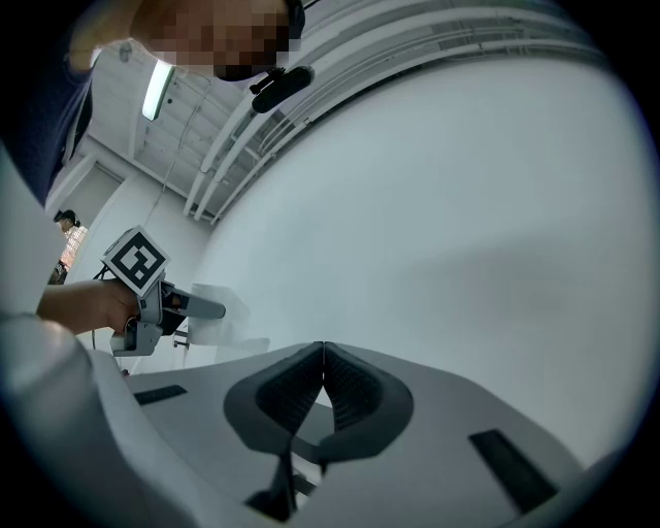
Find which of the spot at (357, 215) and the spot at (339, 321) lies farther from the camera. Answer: spot at (357, 215)
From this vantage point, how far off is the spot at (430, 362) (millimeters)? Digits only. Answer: 141
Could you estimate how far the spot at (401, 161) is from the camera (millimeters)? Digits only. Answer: 292
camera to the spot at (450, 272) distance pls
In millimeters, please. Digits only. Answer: 167
